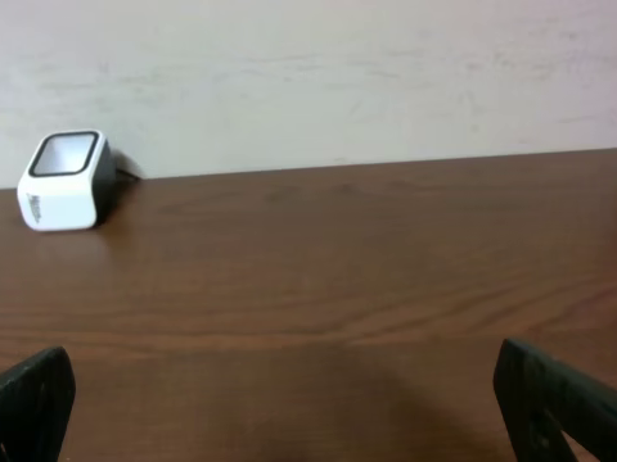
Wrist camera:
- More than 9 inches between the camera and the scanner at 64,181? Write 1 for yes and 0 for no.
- 1
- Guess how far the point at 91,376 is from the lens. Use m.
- The point at 91,376 sits about 0.294 metres away.
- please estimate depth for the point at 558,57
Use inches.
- That's 22.2 inches.
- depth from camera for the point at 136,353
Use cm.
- Around 31.3 centimetres.
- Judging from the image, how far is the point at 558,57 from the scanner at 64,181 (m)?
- My estimate is 0.634 metres.
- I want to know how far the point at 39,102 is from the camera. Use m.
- Its depth is about 0.531 metres.
